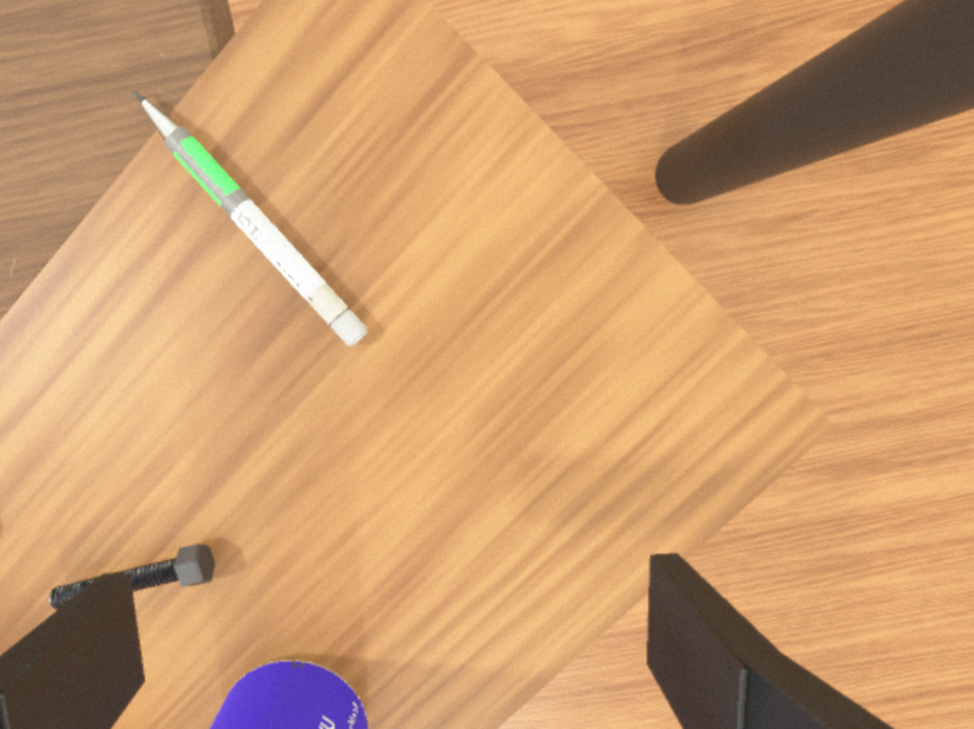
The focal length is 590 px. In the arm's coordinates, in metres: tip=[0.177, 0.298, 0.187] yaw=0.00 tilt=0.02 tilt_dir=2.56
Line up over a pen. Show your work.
Pen: pixel (255, 225)
Where the gripper would land: (416, 472)
Error right in the picture: about -0.045 m
Error up in the picture: about 0.082 m
Picture right, in the arm's axes = (cos(yaw), sin(yaw)) = (cos(0.00), sin(0.00)) = (1.000, 0.000)
Picture up, in the arm's axes = (-sin(yaw), cos(yaw)) = (0.000, 1.000)
Move = error right * picture right + error up * picture up = -0.045 * (1.000, 0.000) + 0.082 * (0.000, 1.000) = (-0.045, 0.082) m
Target = tip + move = (0.177, 0.298) + (-0.045, 0.082) = (0.132, 0.380) m
Distance to move = sqrt((-0.045)^2 + 0.082^2) = 0.094 m
Lined up already (within 0.02 m)? 0.094 >= 0.02, so no
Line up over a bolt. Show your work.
Bolt: pixel (184, 569)
Where the gripper would land: (416, 472)
Error right in the picture: about -0.077 m
Error up in the picture: about -0.027 m
Picture right, in the arm's axes = (cos(yaw), sin(yaw)) = (cos(0.00), sin(0.00)) = (1.000, 0.000)
Picture up, in the arm's axes = (-sin(yaw), cos(yaw)) = (0.000, 1.000)
Move = error right * picture right + error up * picture up = -0.077 * (1.000, 0.000) + (-0.027) * (0.000, 1.000) = (-0.077, -0.027) m
Target = tip + move = (0.177, 0.298) + (-0.077, -0.027) = (0.100, 0.271) m
Distance to move = sqrt((-0.077)^2 + (-0.027)^2) = 0.082 m
Lined up already (within 0.02 m)? 0.082 >= 0.02, so no
